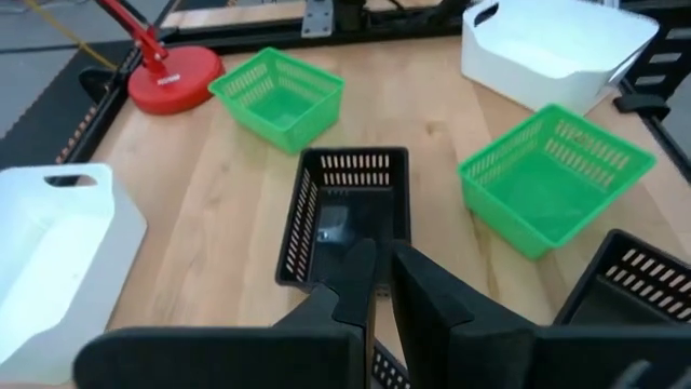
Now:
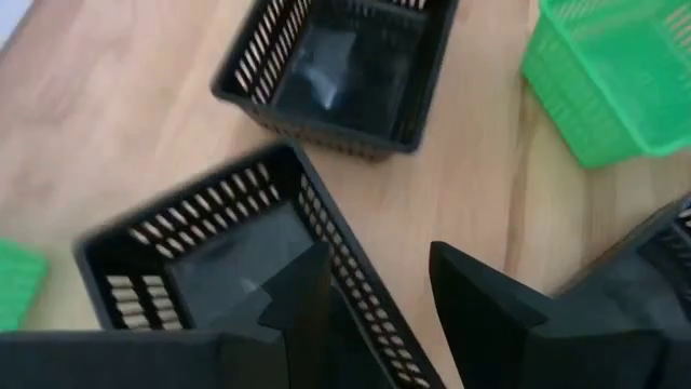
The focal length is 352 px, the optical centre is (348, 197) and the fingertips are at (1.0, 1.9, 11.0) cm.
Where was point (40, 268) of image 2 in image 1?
out of view
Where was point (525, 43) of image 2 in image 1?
[461, 190]
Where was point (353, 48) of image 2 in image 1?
[350, 216]
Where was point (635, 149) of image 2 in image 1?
[547, 245]
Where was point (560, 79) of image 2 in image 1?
[489, 210]
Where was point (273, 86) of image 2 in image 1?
[306, 262]
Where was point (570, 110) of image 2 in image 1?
[504, 227]
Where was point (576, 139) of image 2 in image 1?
[517, 244]
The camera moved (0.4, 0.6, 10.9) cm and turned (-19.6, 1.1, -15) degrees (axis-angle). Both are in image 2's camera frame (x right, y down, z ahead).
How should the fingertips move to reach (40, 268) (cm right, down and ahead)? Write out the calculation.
Match in image 1: out of view, so can't triangulate
Depth by eye ≈ 19.6 cm
Right of the camera ≈ -17.4 cm
Down from the camera ≈ 4.0 cm
Offset = (right, down, depth) − fingertips = (-17.4, 4.0, 19.6) − (1.0, 1.9, 11.0) = (-18.4, 2.1, 8.6) cm
Between the fingers? no
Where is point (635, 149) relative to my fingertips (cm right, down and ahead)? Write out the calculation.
Match in image 1: (547, 245)
Lens distortion: small
Corrected for the turn = (547, 245) rotated by (19.6, -1.1, 15) degrees = (533, 173)
Parallax in x = 533 − 635 = -102 px
Pixels from centre = 533 − 348 = 185 px
Depth = (focal length × move right − pixels from centre × move ahead) ÷ parallax = (352 × 0.4 − 185 × 10.9) ÷ (-102) = (140.8 − 2016.5) ÷ (-102) = -1875.7 ÷ (-102) = 18.4 cm
Right of the camera ≈ 15.2 cm
Down from the camera ≈ -2.6 cm
Offset = (right, down, depth) − fingertips = (15.2, -2.6, 18.4) − (1.0, 1.9, 11.0) = (14.2, -4.5, 7.4) cm
Between the fingers? no
